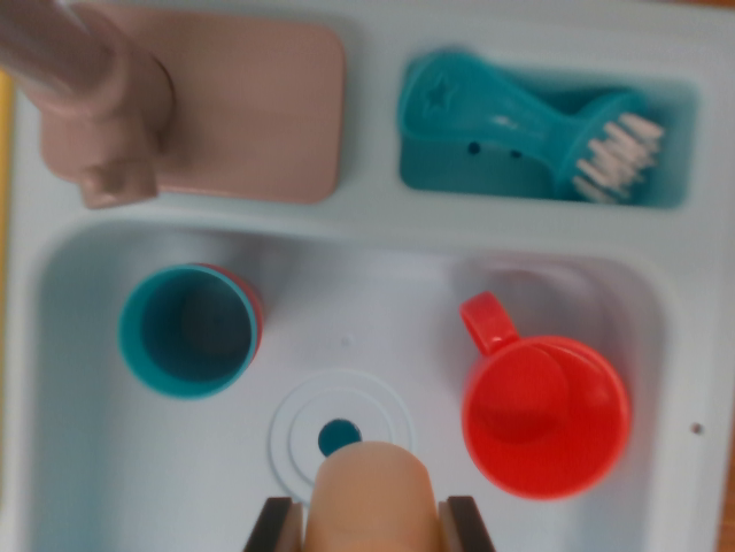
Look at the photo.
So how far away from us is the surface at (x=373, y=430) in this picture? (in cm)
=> 29.0 cm
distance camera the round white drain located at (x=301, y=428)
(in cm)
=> 28.9 cm
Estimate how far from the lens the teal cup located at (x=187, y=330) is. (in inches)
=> 10.5 in
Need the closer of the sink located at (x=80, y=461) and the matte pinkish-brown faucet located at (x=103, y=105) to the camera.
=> The matte pinkish-brown faucet
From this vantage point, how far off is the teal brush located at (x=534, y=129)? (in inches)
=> 9.0 in
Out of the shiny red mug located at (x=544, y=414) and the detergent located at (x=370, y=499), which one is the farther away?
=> The shiny red mug
